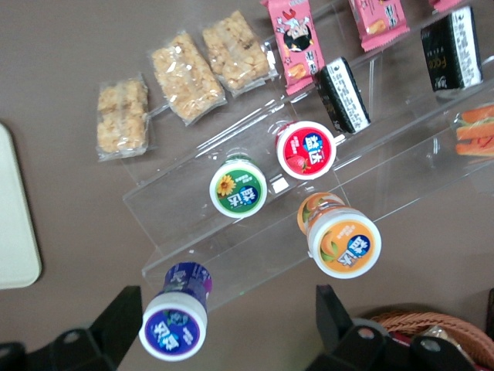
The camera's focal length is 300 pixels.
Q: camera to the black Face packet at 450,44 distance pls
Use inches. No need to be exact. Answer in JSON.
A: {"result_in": 11}
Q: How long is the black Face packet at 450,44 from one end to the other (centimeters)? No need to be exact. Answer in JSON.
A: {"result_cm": 7}
